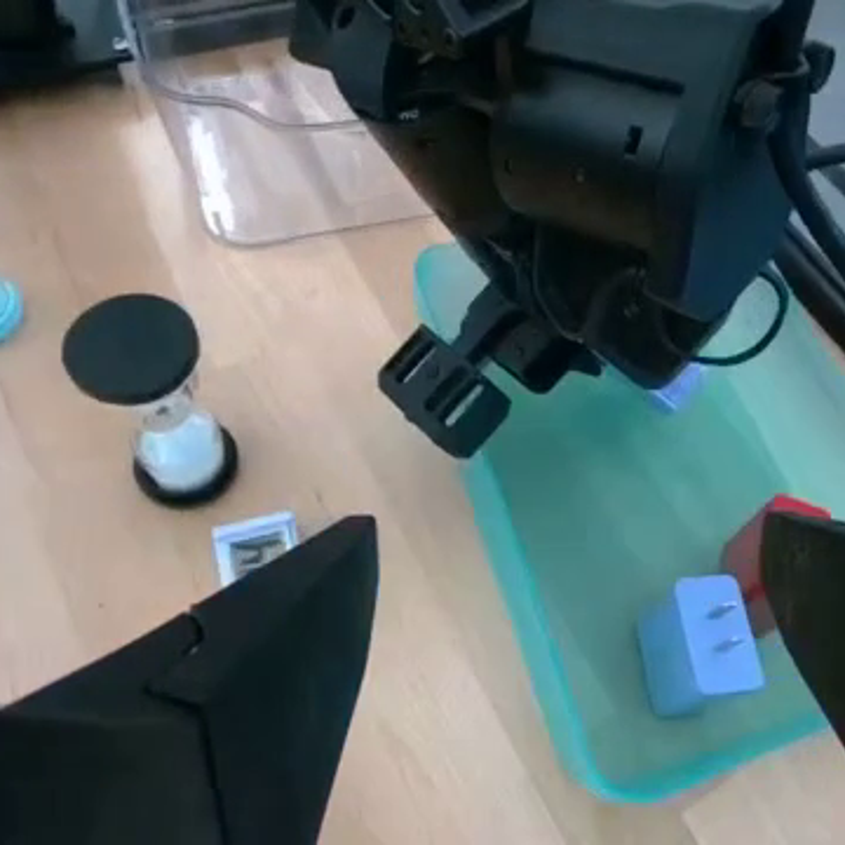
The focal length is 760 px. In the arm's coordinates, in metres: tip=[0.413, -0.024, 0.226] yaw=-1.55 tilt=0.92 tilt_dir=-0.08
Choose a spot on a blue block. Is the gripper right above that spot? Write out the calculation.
Blue block: at (705, 646)
Going straight down, the gripper lands at: (460, 773)
Error right in the image ≈ 0.090 m
Error up in the image ≈ 0.040 m
Image right, in the arm's axes = (cos(yaw), sin(yaw)) = (cos(-1.55), sin(-1.55)) = (0.021, -1.000)
Image up, in the arm's axes = (-sin(yaw), cos(yaw)) = (1.000, 0.021)
Move = error right × image right + error up × image up = 0.090 × (0.021, -1.000) + 0.040 × (1.000, 0.021) = (0.042, -0.089) m
Target = tip + move = (0.413, -0.024) + (0.042, -0.089) = (0.455, -0.113) m
Distance to move = √(0.042² + (-0.089)²) = 0.098 m
Lined up (within 0.02 m)? 0.098 ≥ 0.02, so no
